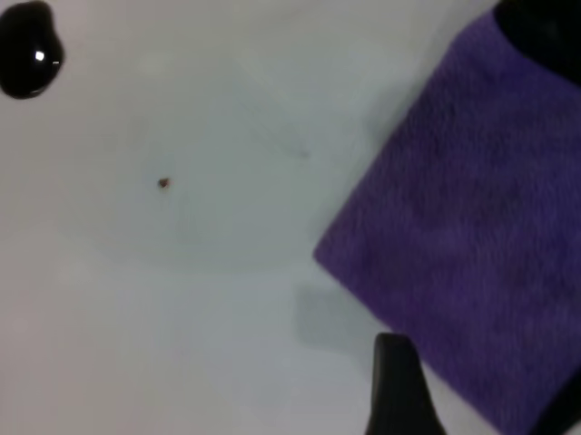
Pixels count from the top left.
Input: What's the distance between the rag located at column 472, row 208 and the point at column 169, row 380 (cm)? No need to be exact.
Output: Looks like 14 cm.
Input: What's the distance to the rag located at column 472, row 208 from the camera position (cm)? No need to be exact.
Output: Roughly 21 cm.
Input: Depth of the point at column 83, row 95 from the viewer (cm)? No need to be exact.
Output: 23 cm.
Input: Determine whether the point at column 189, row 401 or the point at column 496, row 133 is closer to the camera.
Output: The point at column 496, row 133 is closer.
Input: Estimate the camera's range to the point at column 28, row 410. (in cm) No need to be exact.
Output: Looks like 24 cm.
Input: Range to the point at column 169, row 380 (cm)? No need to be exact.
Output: Roughly 23 cm from the viewpoint.
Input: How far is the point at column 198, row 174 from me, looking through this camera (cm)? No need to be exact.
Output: The point at column 198, row 174 sits about 22 cm away.
